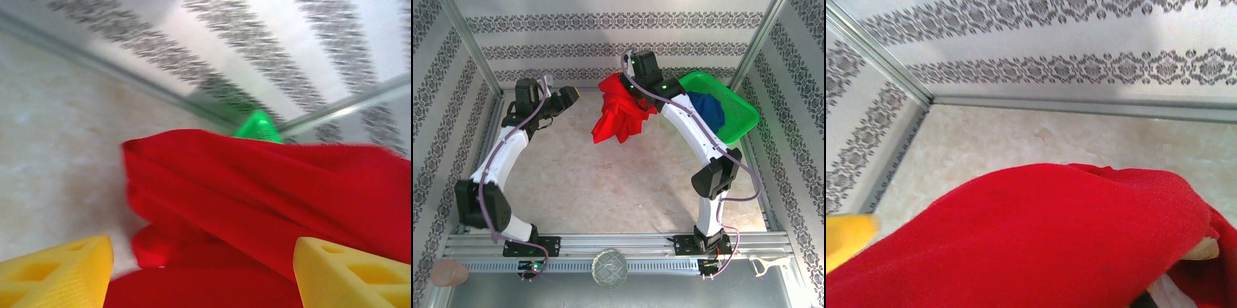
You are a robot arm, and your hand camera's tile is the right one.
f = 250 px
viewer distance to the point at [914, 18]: 0.485 m
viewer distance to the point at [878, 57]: 0.617 m
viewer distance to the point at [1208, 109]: 0.415 m
